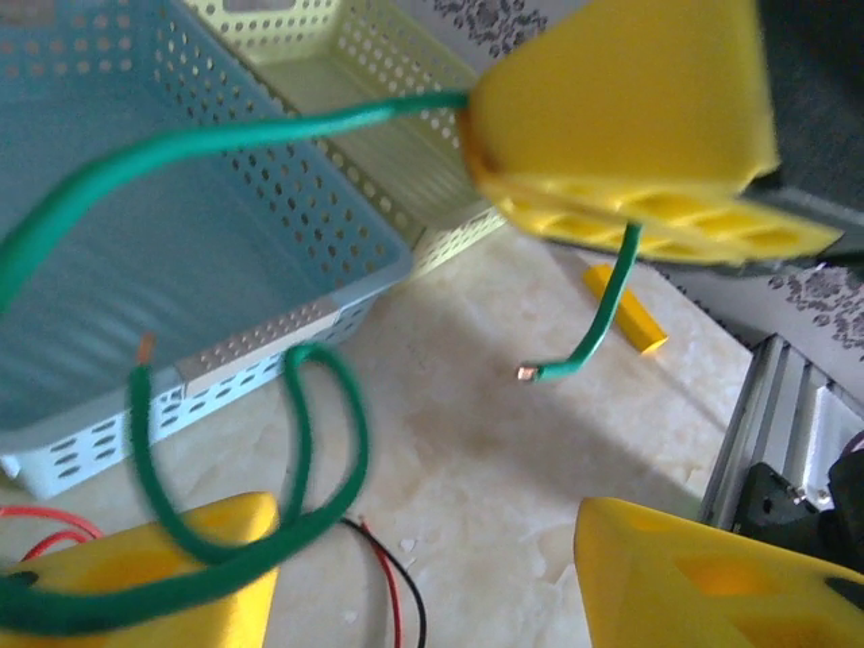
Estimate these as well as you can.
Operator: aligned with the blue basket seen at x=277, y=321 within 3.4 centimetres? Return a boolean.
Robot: False
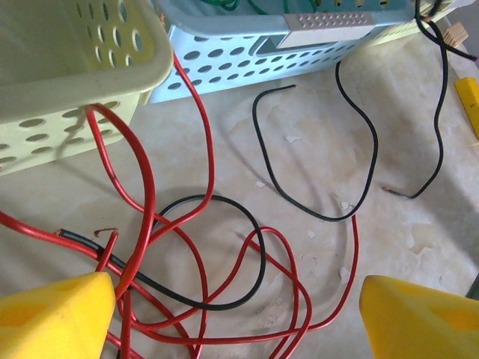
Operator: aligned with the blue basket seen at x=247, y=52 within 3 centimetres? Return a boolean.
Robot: False
